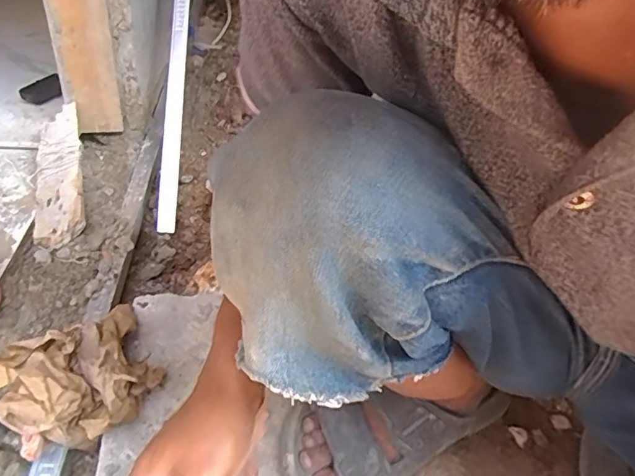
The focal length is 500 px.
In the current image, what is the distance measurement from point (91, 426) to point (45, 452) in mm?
60

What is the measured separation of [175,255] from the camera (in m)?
0.759

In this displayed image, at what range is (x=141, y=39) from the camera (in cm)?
79.6

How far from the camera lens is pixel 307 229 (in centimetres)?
20.1

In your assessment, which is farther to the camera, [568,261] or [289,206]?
[568,261]

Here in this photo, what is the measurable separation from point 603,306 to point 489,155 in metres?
0.086

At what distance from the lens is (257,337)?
228mm

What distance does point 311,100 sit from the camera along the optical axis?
221mm

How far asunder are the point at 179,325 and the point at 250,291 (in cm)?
40.8

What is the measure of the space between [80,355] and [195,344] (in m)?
0.136

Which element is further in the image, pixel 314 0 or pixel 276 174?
pixel 314 0

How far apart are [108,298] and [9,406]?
0.728ft

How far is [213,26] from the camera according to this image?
1346 mm

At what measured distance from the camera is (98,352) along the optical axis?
477 millimetres

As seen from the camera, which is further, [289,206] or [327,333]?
[327,333]

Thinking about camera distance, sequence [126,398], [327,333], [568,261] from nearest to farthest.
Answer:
[327,333]
[568,261]
[126,398]

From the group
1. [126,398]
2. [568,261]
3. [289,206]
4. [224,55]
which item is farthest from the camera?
[224,55]

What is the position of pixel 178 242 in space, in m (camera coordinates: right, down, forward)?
(-0.225, 0.008, 0.777)

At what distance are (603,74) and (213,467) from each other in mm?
282

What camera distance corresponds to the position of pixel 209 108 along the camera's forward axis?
105.7 centimetres

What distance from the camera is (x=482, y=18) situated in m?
0.198

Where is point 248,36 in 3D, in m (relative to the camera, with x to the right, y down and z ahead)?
(-0.050, -0.145, 0.345)

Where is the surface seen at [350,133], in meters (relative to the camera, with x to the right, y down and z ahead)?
(0.012, -0.042, 0.204)
